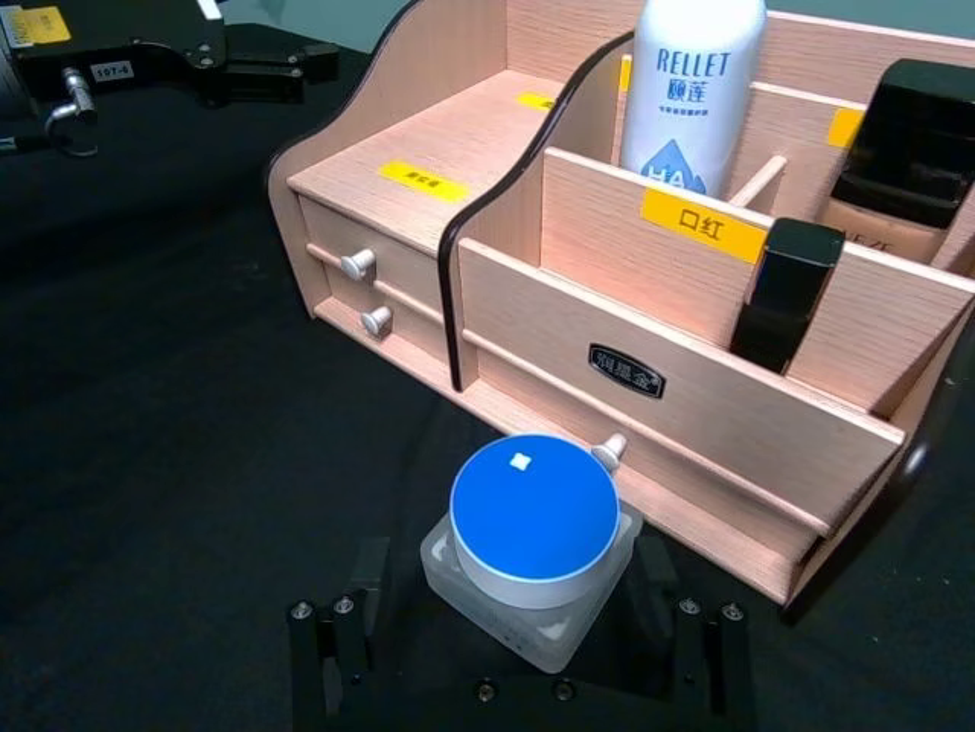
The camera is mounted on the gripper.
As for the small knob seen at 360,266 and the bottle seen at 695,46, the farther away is the small knob.
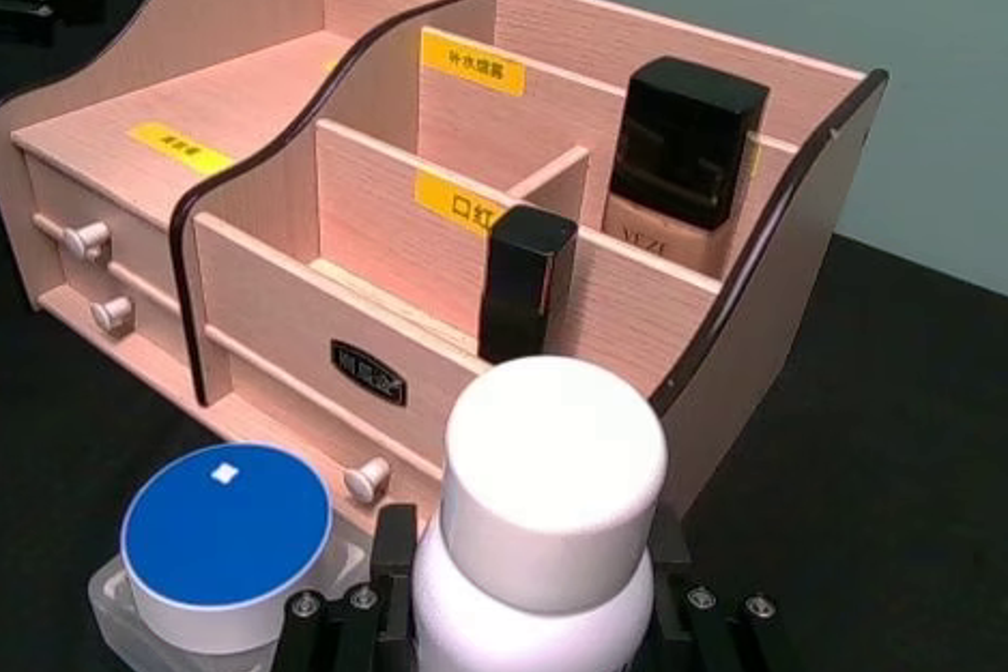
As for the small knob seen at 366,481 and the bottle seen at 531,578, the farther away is the small knob.
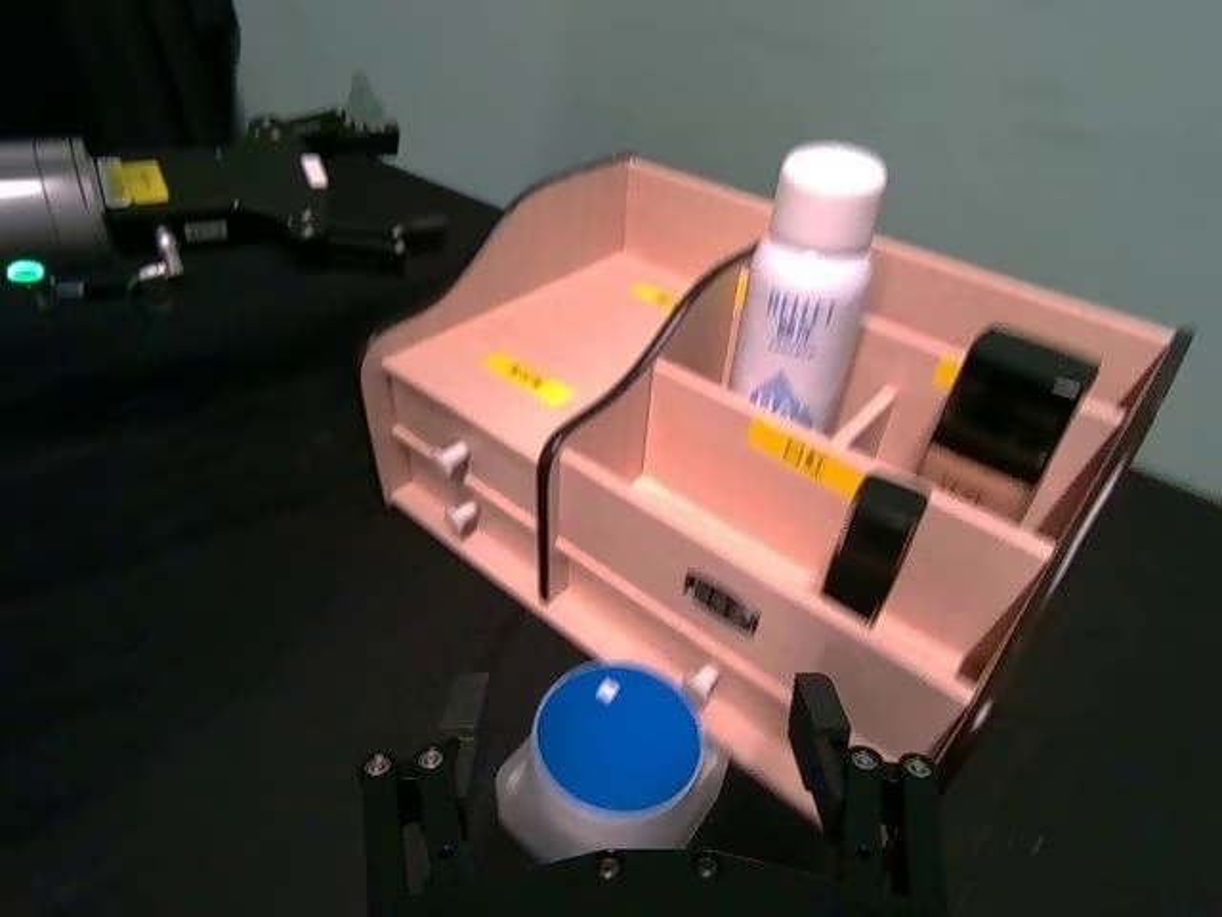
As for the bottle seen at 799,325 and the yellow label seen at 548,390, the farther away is the yellow label.
